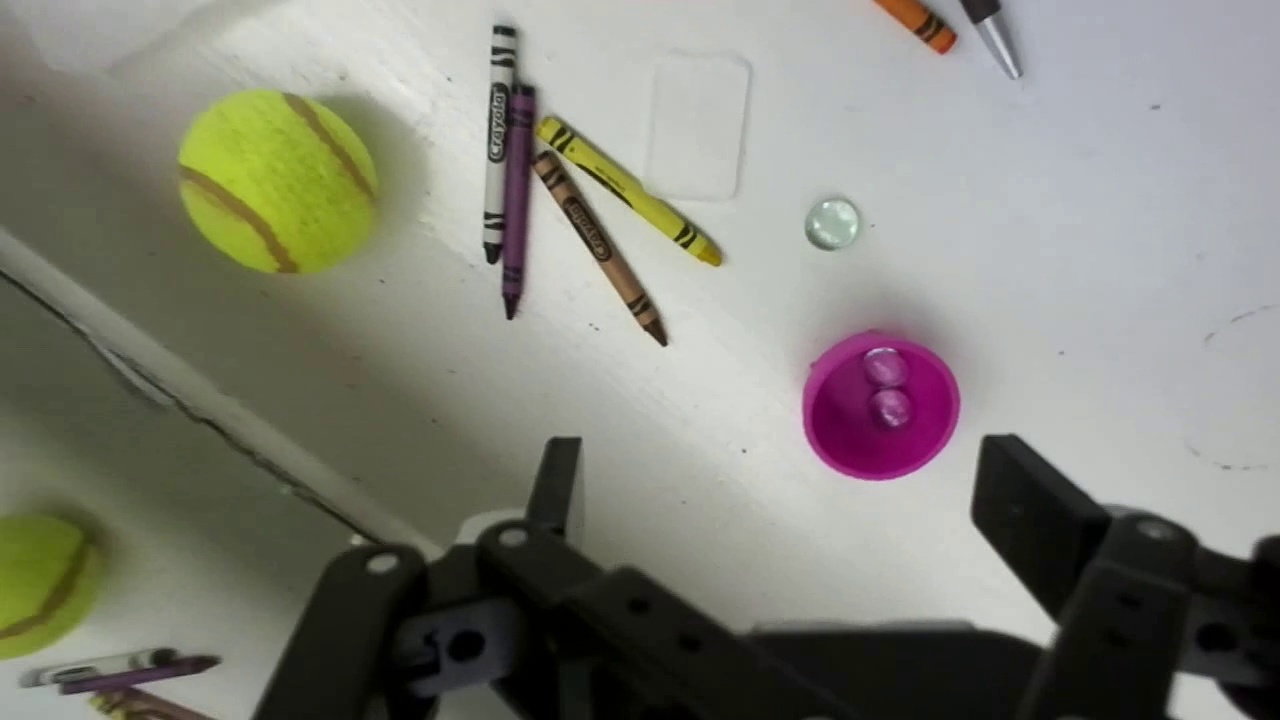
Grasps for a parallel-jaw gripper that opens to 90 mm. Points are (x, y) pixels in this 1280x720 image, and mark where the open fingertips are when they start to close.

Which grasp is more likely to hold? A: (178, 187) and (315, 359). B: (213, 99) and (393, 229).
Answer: B

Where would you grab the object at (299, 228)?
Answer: [[251, 58], [342, 290]]

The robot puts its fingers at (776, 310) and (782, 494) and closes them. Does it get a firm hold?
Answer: No

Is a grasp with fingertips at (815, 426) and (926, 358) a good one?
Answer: No

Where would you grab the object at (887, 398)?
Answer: [[782, 435], [962, 347]]

